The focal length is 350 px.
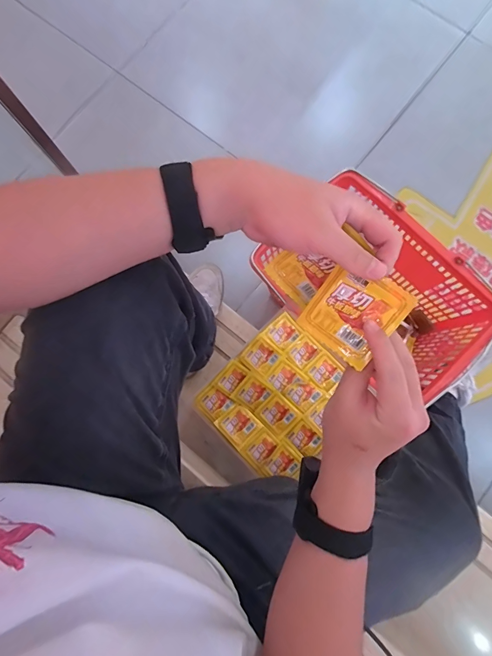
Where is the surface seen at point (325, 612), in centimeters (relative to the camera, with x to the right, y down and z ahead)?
(7.2, 25.7, 31.5)

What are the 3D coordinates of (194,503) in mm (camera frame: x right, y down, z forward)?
(-68, 231, 458)

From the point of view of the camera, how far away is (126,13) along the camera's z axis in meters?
1.52

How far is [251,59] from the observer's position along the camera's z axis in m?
1.13

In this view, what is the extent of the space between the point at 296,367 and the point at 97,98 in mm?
1036

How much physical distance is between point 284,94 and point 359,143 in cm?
28.5

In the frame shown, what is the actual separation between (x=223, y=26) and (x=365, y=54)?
0.46 m

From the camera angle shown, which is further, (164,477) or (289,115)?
(289,115)

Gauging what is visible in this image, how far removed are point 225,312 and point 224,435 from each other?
0.941ft

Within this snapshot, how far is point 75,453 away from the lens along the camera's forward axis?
34.6 cm

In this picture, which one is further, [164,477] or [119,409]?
[164,477]

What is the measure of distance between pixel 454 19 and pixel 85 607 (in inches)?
68.28

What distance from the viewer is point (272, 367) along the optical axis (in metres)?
0.68

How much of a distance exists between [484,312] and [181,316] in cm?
68.9

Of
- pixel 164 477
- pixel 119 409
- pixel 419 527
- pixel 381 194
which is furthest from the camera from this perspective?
pixel 381 194

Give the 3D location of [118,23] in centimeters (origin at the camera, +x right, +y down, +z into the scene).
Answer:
(-56.4, -134.4, 154.2)

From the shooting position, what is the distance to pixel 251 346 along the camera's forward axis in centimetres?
68.1

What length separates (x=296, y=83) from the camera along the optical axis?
43.37 inches

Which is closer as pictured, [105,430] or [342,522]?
[342,522]

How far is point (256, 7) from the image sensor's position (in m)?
1.13

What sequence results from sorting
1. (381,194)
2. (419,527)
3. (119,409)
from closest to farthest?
(119,409) < (419,527) < (381,194)

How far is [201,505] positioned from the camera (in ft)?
1.51

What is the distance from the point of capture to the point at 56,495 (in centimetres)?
29.9
